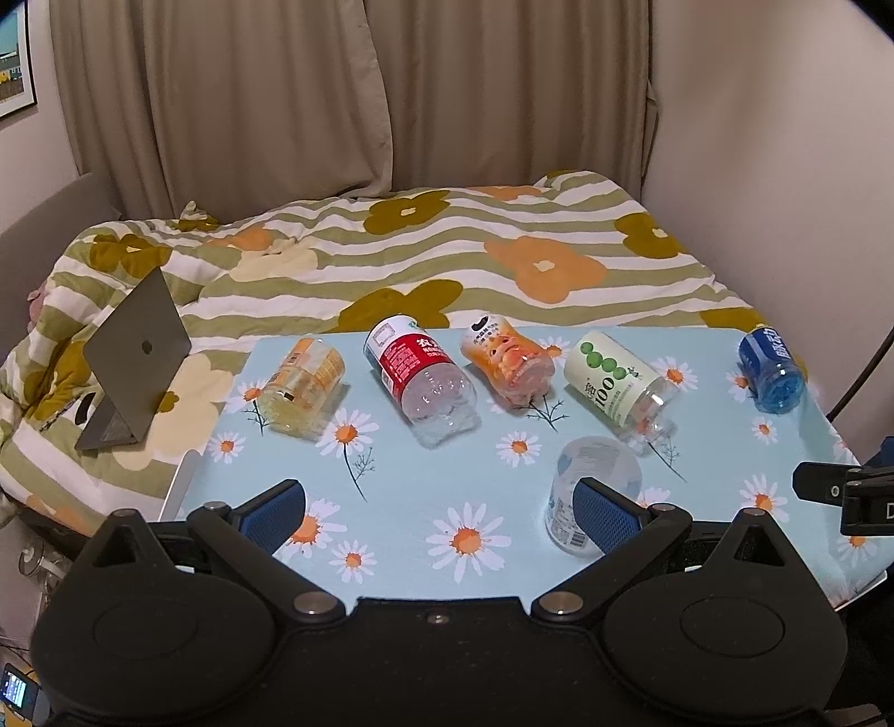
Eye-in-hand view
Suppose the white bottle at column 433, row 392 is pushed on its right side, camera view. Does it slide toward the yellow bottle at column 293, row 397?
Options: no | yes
yes
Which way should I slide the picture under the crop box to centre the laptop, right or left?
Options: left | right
right
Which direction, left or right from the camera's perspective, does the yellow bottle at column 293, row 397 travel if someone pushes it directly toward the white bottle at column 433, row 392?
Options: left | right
right
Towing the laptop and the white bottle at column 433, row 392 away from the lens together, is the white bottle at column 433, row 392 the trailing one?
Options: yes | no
yes
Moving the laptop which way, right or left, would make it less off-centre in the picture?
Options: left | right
right
